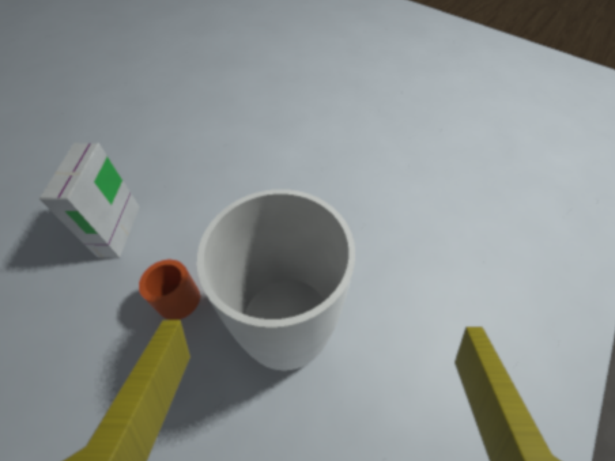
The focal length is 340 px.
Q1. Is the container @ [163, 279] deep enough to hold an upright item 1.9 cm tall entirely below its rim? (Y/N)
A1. Y

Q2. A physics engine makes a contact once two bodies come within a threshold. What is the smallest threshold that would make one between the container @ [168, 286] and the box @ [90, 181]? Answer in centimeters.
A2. around 5.3 cm

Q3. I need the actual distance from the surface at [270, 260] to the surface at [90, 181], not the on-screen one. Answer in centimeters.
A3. around 14.6 cm

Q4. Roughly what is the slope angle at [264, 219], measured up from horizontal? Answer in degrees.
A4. around 89°

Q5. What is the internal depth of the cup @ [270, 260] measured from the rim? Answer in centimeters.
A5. around 10.7 cm

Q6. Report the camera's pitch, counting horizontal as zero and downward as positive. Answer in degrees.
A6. around 57°

